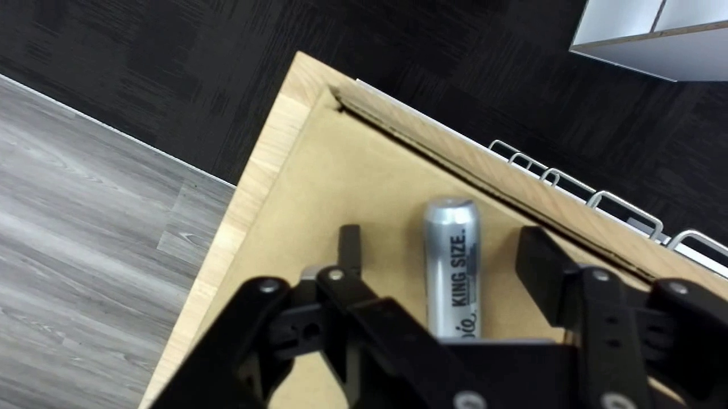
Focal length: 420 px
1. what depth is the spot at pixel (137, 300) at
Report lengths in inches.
The distance from the camera to the spot at pixel (137, 300) is 48.9 inches.
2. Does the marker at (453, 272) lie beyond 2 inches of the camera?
yes
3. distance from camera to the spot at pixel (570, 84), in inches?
The estimated depth of the spot at pixel (570, 84) from the camera is 43.2 inches.
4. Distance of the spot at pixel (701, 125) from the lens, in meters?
The depth of the spot at pixel (701, 125) is 1.138 meters.
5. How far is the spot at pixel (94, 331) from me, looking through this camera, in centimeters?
Seen from the camera, the spot at pixel (94, 331) lies at a depth of 126.8 centimeters.
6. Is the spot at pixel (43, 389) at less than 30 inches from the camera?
no
